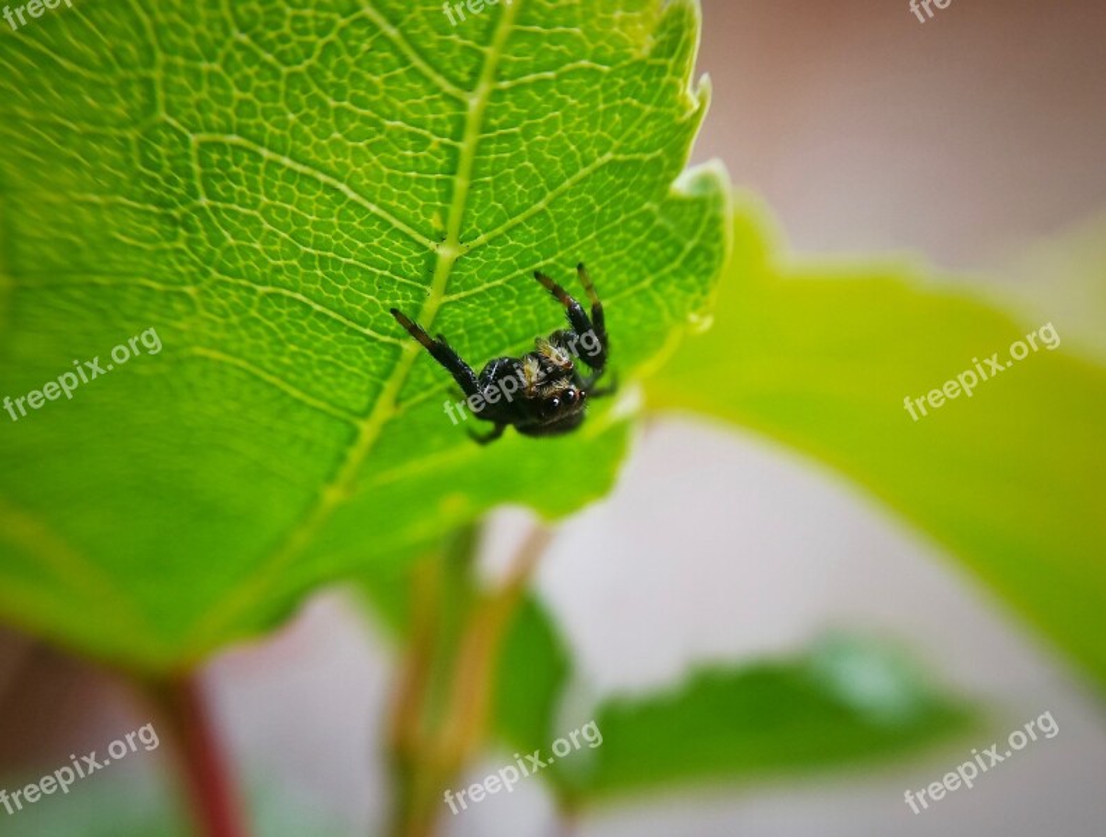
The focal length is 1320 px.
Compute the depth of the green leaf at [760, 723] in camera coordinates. About 9.5 centimetres.
